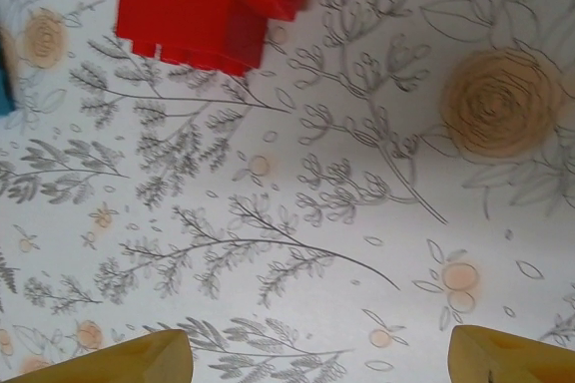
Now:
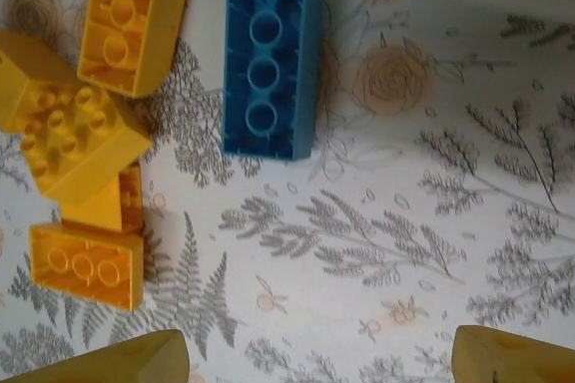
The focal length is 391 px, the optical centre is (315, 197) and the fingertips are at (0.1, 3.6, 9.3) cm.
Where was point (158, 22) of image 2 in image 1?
out of view
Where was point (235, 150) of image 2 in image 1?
out of view
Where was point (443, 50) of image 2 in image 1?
[64, 7]
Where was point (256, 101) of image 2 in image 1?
out of view
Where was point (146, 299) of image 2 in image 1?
out of view
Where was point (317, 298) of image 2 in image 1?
[53, 228]
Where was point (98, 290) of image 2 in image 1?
out of view
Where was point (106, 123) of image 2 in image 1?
out of view
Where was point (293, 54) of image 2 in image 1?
out of view
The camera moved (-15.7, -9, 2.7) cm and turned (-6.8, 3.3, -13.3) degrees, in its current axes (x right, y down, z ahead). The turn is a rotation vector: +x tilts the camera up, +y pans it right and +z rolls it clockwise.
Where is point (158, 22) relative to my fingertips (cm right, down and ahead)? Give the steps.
Same point in image 1: out of view, so can't triangulate
Depth by eye ≈ 15.9 cm
Right of the camera = (x - centre x) * depth / focal length = (158 - 315) * 15.9 / 391 = -6.4 cm
Down from the camera = (y - centre y) * depth / focal length = (22 - 197) * 15.9 / 391 = -7.1 cm
Offset = (right, down, depth) - fingertips = (-6.4, -7.1, 15.9) - (0.1, 3.6, 9.3) = (-6.5, -10.7, 6.6) cm
Would the fingertips close on that exact spot? no
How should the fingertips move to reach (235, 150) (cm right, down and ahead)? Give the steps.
Same point in image 1: out of view, so can't triangulate
Depth by eye ≈ 15.3 cm
Right of the camera = (x - centre x) * depth / focal length = (235 - 315) * 15.3 / 391 = -3.1 cm
Down from the camera = (y - centre y) * depth / focal length = (150 - 197) * 15.3 / 391 = -1.8 cm
Offset = (right, down, depth) - fingertips = (-3.1, -1.8, 15.3) - (0.1, 3.6, 9.3) = (-3.2, -5.4, 6.0) cm
Would the fingertips close on that exact spot? no
